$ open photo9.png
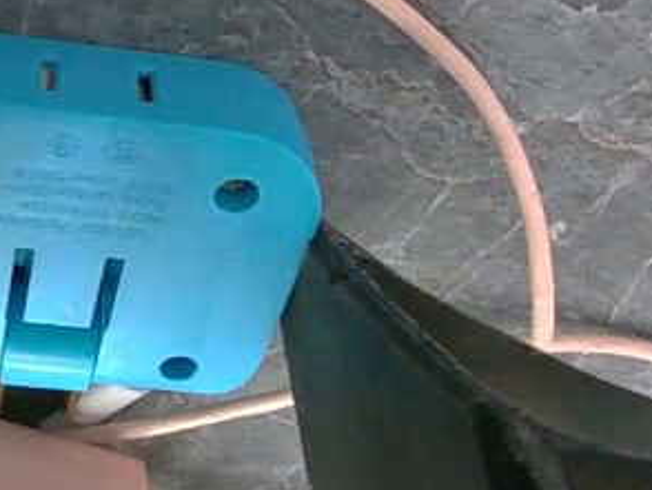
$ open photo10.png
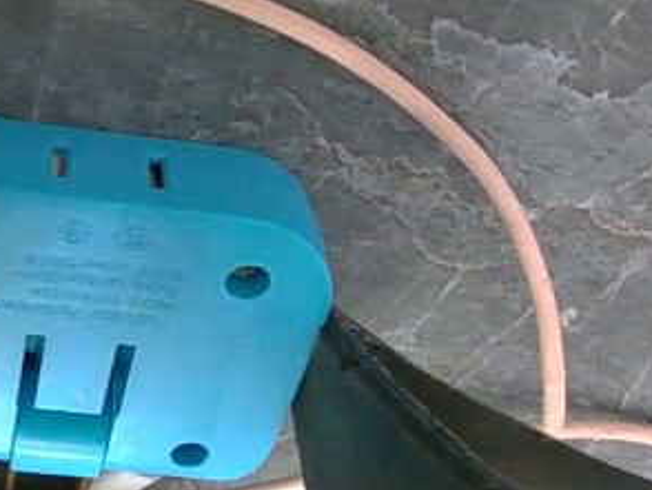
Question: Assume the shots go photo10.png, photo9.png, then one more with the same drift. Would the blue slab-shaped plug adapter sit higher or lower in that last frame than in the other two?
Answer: higher

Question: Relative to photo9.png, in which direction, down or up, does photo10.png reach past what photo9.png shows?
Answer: up

